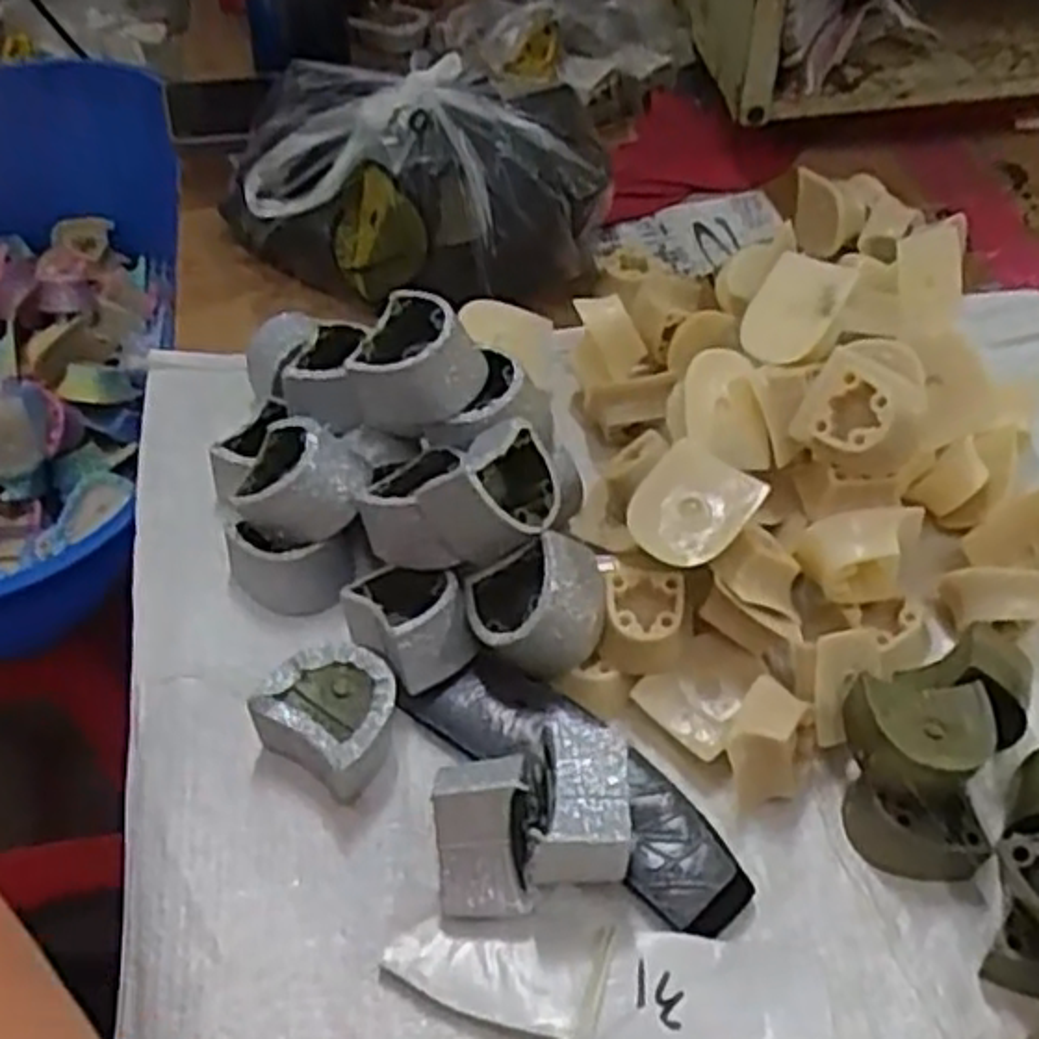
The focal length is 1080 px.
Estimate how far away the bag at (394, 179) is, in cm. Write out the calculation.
Opposite edges: (230, 181), (610, 176)
Real size ≈ 21.3 cm
Size in pixels = √((610 − 230)² + (181 − 176)²) = 380 px
Depth = focal length × real size / size in pixels = 1080 × 21.3 / 380 = 60.5 cm
